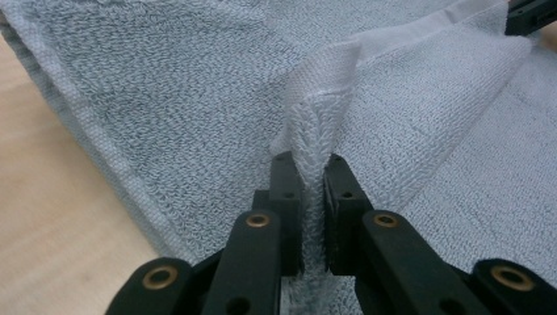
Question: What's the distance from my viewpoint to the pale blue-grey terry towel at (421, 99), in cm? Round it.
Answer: 16

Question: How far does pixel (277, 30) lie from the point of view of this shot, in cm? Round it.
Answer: 17

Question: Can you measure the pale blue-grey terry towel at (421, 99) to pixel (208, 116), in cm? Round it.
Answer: 12

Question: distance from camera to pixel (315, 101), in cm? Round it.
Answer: 11

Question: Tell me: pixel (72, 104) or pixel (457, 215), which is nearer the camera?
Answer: pixel (72, 104)

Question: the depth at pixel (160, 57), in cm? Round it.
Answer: 12

